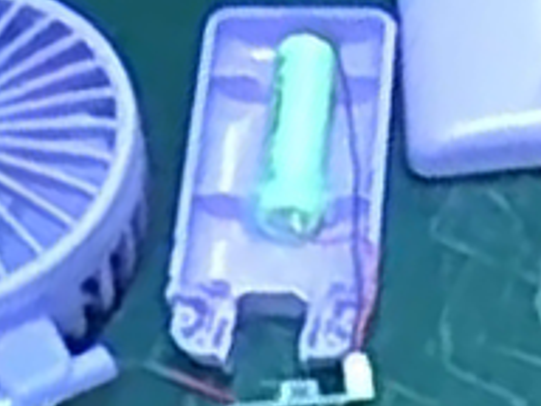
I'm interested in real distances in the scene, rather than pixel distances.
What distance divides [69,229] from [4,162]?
0.071 feet

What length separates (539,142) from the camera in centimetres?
40.8

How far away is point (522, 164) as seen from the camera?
0.412 m

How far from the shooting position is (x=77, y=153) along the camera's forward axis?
383 mm

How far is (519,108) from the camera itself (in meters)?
0.410

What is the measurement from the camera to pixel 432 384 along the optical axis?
15.31 inches

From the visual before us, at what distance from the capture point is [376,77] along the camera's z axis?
42.3 centimetres

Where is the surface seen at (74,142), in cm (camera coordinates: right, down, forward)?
(-4.1, -1.3, 38.5)

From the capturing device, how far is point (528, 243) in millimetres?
406

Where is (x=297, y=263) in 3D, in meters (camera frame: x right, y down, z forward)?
(0.006, 0.013, 0.406)

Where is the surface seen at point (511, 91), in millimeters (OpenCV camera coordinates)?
(55, -25, 413)

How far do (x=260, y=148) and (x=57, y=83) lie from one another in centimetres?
4.9

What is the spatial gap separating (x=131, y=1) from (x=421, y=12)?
7.7 cm

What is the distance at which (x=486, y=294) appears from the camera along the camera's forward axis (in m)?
0.401

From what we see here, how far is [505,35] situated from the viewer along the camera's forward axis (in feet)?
1.385
